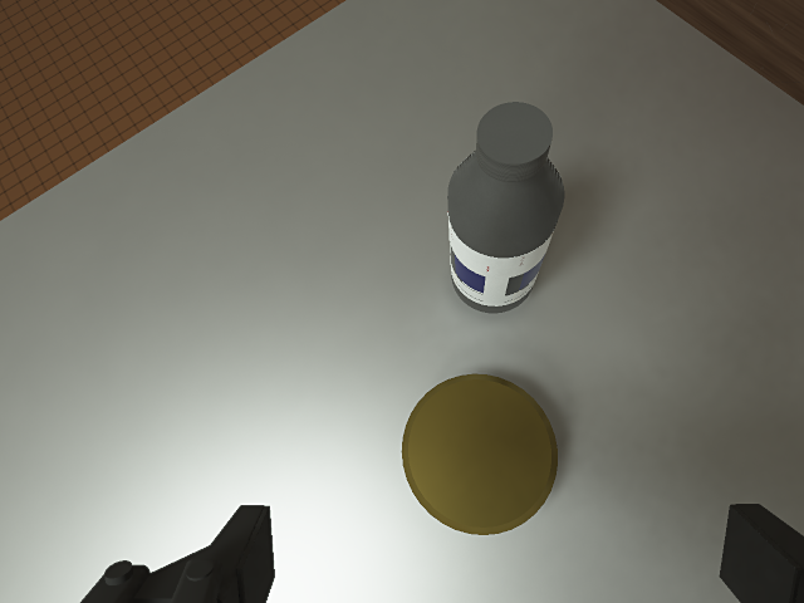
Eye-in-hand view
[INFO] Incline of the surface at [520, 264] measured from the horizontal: 90°
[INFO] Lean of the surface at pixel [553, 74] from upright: 90°
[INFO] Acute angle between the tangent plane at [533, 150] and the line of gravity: 89°
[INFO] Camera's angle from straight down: 20°
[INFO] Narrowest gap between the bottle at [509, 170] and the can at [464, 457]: 0.047 m
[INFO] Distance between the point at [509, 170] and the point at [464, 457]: 0.154 m
